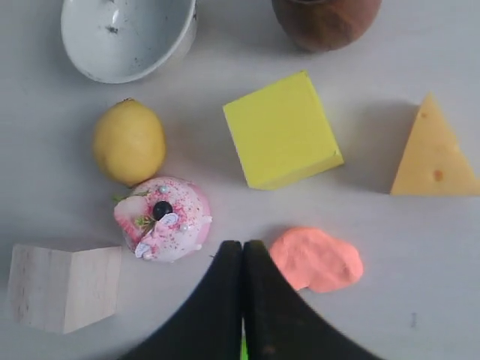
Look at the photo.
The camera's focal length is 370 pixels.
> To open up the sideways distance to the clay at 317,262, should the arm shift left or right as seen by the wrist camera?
left
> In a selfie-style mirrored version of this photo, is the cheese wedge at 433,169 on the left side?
yes
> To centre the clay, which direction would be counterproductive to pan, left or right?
left
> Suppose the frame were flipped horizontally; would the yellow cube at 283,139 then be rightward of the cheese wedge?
yes
